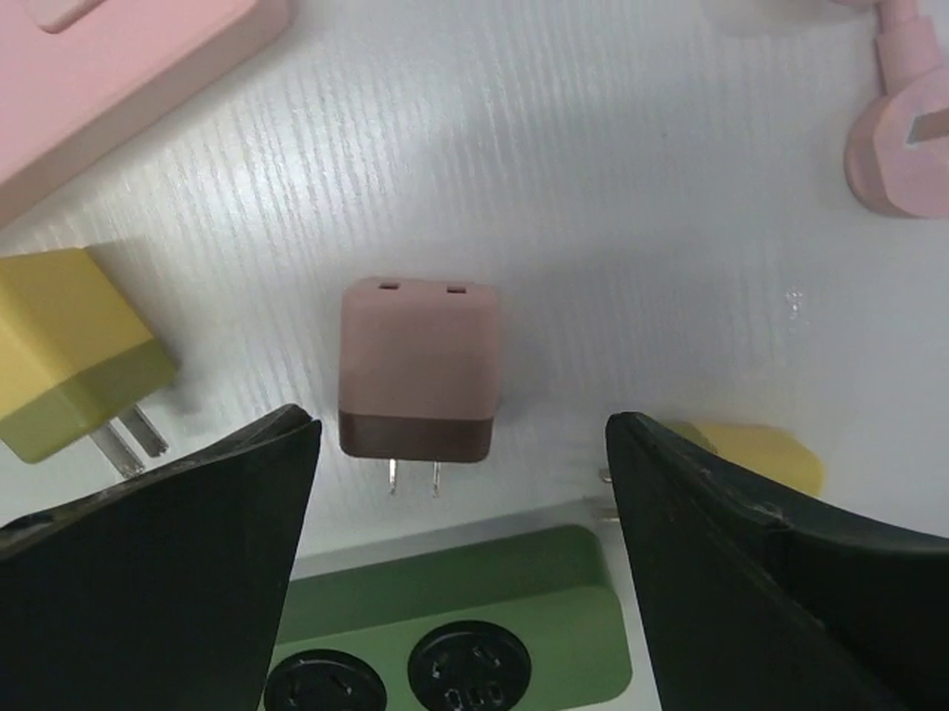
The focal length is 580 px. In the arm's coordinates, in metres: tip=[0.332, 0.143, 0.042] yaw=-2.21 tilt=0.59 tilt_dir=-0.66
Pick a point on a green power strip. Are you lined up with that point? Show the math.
Green power strip: pixel (460, 609)
Spot straight below the gripper: (461, 419)
Error right in the image ≈ 0.001 m
Error up in the image ≈ -0.059 m
Image right, in the arm's axes = (cos(yaw), sin(yaw)) = (cos(-2.21), sin(-2.21)) = (-0.597, -0.803)
Image up, in the arm's axes = (-sin(yaw), cos(yaw)) = (0.803, -0.597)
Move = error right × image right + error up × image up = 0.001 × (-0.597, -0.803) + (-0.059) × (0.803, -0.597) = (-0.048, 0.034) m
New position = tip + move = (0.332, 0.143) + (-0.048, 0.034) = (0.284, 0.177) m
Distance to move = √((-0.048)² + 0.034²) = 0.059 m
Lined up (within 0.02 m)? 0.059 ≥ 0.02, so no
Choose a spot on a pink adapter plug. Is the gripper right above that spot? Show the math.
Pink adapter plug: pixel (415, 372)
Spot straight below the gripper: (461, 419)
Error right in the image ≈ -0.012 m
Error up in the image ≈ 0.012 m
Image right, in the arm's axes = (cos(yaw), sin(yaw)) = (cos(-2.21), sin(-2.21)) = (-0.597, -0.803)
Image up, in the arm's axes = (-sin(yaw), cos(yaw)) = (0.803, -0.597)
Move = error right × image right + error up × image up = -0.012 × (-0.597, -0.803) + 0.012 × (0.803, -0.597) = (0.017, 0.002) m
New position = tip + move = (0.332, 0.143) + (0.017, 0.002) = (0.349, 0.145) m
Distance to move = √(0.017² + 0.002²) = 0.017 m
Lined up (within 0.02 m)? 0.017 < 0.02, so yes
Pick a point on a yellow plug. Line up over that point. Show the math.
Yellow plug: pixel (748, 452)
Spot straight below the gripper: (461, 419)
Error right in the image ≈ 0.081 m
Error up in the image ≈ -0.013 m
Image right, in the arm's axes = (cos(yaw), sin(yaw)) = (cos(-2.21), sin(-2.21)) = (-0.597, -0.803)
Image up, in the arm's axes = (-sin(yaw), cos(yaw)) = (0.803, -0.597)
Move = error right × image right + error up × image up = 0.081 × (-0.597, -0.803) + (-0.013) × (0.803, -0.597) = (-0.059, -0.057) m
New position = tip + move = (0.332, 0.143) + (-0.059, -0.057) = (0.273, 0.086) m
Distance to move = √((-0.059)² + (-0.057)²) = 0.082 m
Lined up before moving (within 0.02 m)? 0.082 ≥ 0.02, so no
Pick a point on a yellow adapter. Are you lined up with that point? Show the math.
Yellow adapter: pixel (67, 372)
Spot straight below the gripper: (461, 419)
Error right in the image ≈ -0.090 m
Error up in the image ≈ 0.018 m
Image right, in the arm's axes = (cos(yaw), sin(yaw)) = (cos(-2.21), sin(-2.21)) = (-0.597, -0.803)
Image up, in the arm's axes = (-sin(yaw), cos(yaw)) = (0.803, -0.597)
Move = error right × image right + error up × image up = -0.090 × (-0.597, -0.803) + 0.018 × (0.803, -0.597) = (0.068, 0.062) m
New position = tip + move = (0.332, 0.143) + (0.068, 0.062) = (0.400, 0.205) m
Distance to move = √(0.068² + 0.062²) = 0.092 m
Lined up (within 0.02 m)? 0.092 ≥ 0.02, so no
